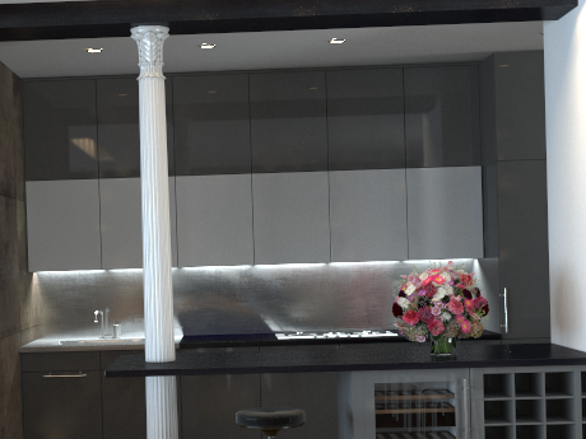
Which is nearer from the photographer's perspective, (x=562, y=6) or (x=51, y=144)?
(x=562, y=6)

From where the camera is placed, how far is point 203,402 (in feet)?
27.5

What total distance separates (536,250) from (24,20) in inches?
165

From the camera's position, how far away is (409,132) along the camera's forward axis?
895cm

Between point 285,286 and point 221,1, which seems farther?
point 285,286

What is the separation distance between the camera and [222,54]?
817cm

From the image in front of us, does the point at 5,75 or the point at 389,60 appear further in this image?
the point at 389,60

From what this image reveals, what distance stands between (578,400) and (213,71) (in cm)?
404

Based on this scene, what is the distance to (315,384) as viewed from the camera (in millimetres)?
8431

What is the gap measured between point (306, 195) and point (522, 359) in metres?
3.04

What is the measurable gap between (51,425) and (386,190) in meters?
3.15

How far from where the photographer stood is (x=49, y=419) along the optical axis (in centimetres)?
830

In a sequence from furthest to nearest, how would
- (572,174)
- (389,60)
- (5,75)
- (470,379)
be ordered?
1. (389,60)
2. (5,75)
3. (572,174)
4. (470,379)

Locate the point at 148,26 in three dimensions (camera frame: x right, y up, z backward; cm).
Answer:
(-84, 112, -656)

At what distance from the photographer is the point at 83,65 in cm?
836

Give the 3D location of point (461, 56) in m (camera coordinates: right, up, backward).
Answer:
(1.26, 1.22, -8.76)

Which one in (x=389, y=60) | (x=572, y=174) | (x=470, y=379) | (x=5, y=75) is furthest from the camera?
(x=389, y=60)

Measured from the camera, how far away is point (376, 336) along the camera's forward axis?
8541 millimetres

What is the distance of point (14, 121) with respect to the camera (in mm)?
8481

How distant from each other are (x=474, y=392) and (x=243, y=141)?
334 centimetres

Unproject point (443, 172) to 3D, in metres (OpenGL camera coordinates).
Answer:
(1.16, 0.36, -8.96)

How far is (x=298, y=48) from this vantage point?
8114 mm

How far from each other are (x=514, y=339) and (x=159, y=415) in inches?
124
